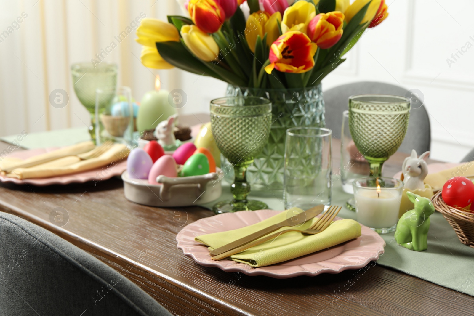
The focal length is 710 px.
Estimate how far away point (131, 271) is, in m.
0.893
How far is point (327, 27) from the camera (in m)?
0.989
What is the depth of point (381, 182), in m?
0.996
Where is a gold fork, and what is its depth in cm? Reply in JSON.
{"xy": [309, 232], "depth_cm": 92.5}
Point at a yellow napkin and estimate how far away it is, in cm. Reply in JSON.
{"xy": [282, 241], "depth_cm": 90.9}
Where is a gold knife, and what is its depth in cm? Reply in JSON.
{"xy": [271, 229], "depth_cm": 90.6}
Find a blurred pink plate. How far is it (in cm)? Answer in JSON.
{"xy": [284, 269], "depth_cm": 84.1}
